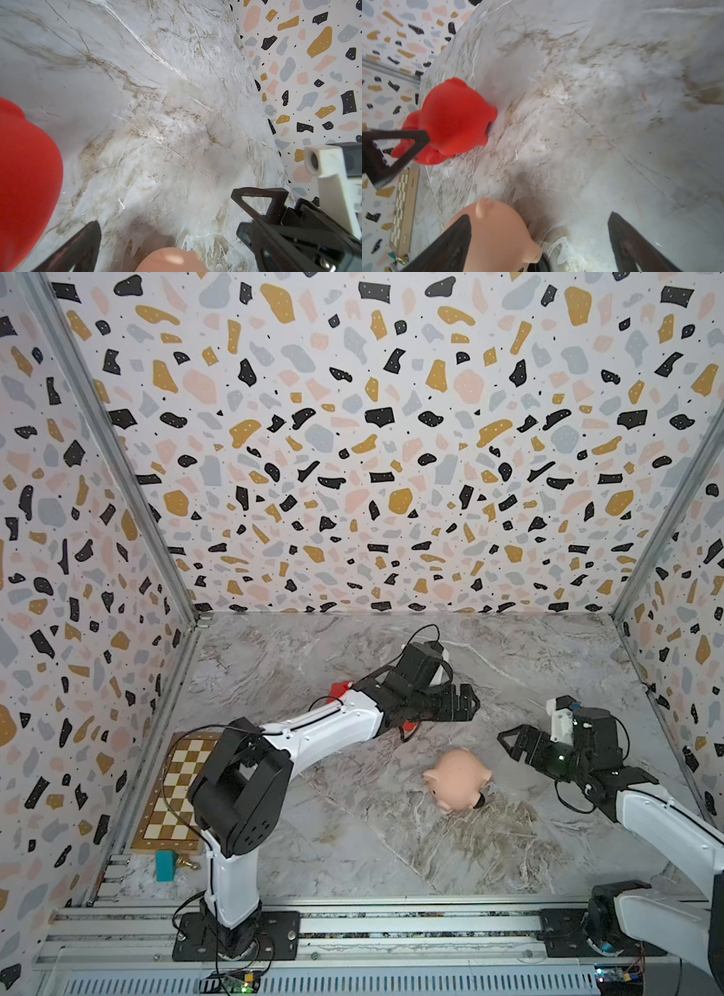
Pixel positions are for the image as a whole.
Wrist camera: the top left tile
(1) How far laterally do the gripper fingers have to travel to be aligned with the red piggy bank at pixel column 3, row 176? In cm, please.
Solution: 9.9 left
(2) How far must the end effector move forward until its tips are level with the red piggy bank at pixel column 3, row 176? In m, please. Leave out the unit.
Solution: 0.008
